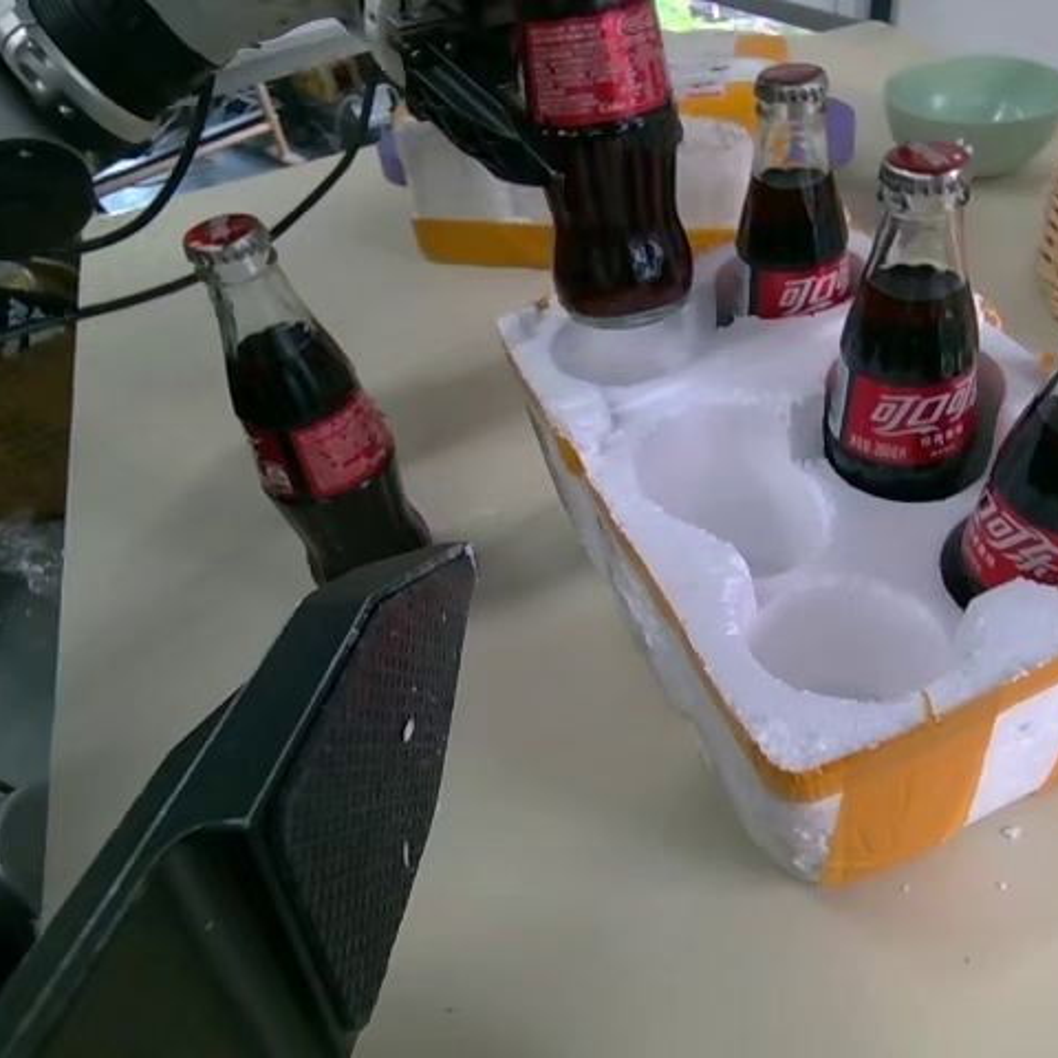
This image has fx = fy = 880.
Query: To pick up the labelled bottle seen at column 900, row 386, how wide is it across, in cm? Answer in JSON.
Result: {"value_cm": 4.3}
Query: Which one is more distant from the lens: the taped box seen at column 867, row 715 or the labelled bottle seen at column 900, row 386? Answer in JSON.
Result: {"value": "labelled bottle"}
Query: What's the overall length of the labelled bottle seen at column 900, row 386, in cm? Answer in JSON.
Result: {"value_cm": 11.9}
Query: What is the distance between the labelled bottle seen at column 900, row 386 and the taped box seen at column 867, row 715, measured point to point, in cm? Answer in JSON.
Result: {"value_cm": 11.9}
